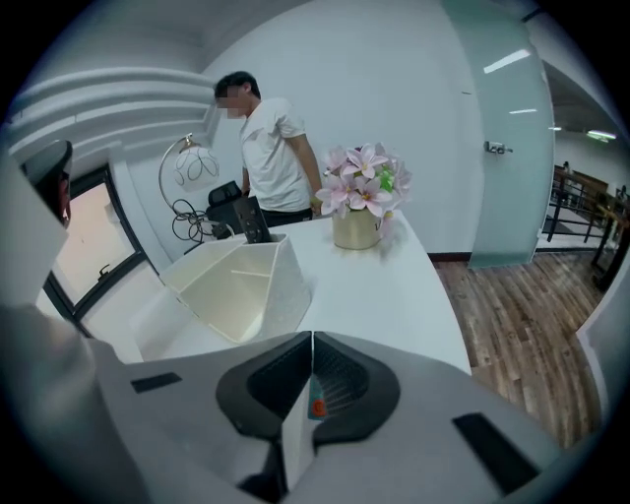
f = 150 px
**Question:** Which is closer: the spot at column 338, row 243, the spot at column 291, row 304?
**Answer:** spot at column 291, row 304

**Question:** Which is closer: the spot at column 362, row 177, the spot at column 341, row 252?
**Answer:** spot at column 362, row 177

**Question:** From this vantage point, how far off is the spot at column 373, row 300? Use cm. Just the number.
**Answer:** 18.9

**Question:** How far away from the viewer does the spot at column 362, row 176 sit? Use cm. Just the number.
**Answer:** 20.5

**Question:** How far off is the spot at column 362, row 177 from the spot at column 338, row 243? Use cm. Just the number.
**Answer:** 15.0

